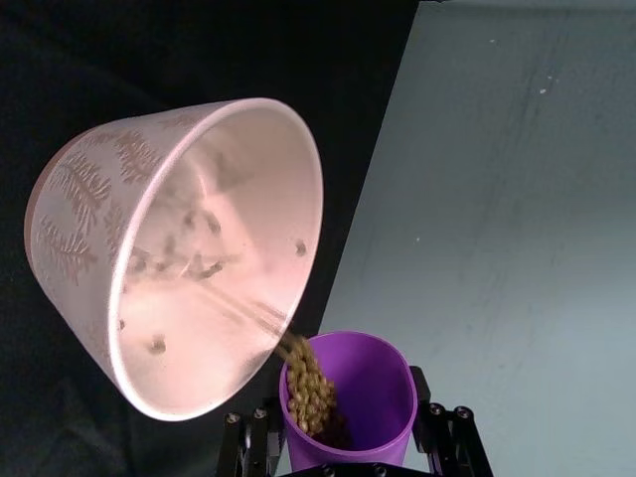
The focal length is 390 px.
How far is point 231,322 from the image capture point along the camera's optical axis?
212 mm

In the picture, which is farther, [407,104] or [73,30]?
[407,104]

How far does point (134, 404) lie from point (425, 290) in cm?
66.9

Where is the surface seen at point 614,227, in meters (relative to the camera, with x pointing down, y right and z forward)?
(-0.020, 0.491, 0.641)

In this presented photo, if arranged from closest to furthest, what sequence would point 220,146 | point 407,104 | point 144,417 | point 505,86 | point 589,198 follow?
point 220,146, point 144,417, point 589,198, point 505,86, point 407,104

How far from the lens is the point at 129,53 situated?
17.8cm

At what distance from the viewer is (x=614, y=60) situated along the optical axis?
66.4cm

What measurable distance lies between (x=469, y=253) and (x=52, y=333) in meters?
0.672

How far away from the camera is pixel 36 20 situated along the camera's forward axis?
0.144m

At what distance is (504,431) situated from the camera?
67.1cm

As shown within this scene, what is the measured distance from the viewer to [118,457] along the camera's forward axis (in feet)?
0.809

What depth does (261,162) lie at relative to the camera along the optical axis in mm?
202

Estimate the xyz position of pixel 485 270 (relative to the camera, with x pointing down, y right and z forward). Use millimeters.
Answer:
(57, 304, 706)

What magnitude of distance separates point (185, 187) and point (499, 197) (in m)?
0.645

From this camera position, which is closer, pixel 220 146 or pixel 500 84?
pixel 220 146

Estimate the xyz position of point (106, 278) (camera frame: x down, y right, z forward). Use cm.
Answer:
(1.1, -6.0, 11.1)

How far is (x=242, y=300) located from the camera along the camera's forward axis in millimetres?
219

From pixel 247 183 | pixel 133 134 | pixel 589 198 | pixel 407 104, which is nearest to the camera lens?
pixel 133 134

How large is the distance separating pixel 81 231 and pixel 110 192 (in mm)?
16

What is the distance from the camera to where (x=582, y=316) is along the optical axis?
25.41 inches

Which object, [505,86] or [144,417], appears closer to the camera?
[144,417]

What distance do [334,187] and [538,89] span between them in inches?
20.56

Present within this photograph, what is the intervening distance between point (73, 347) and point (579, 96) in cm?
81.4
